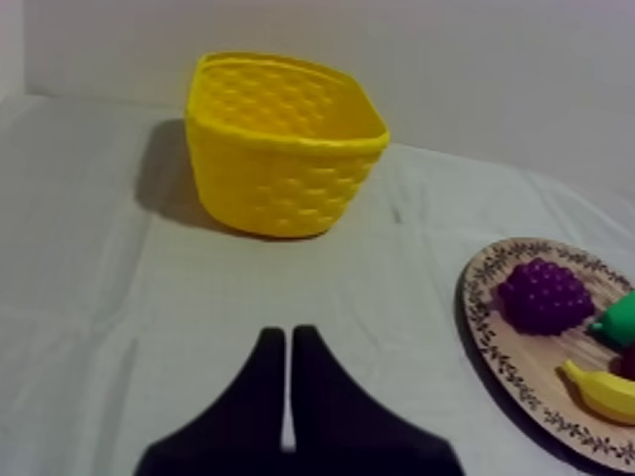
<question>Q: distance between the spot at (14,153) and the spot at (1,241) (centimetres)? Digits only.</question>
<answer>16.7</answer>
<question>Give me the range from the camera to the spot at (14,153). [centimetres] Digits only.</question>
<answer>49.2</answer>
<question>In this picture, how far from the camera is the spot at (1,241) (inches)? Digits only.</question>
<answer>15.0</answer>
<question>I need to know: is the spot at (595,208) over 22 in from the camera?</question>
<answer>Yes.</answer>
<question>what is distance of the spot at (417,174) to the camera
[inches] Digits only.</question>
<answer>26.0</answer>
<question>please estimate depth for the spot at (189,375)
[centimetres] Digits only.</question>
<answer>32.8</answer>
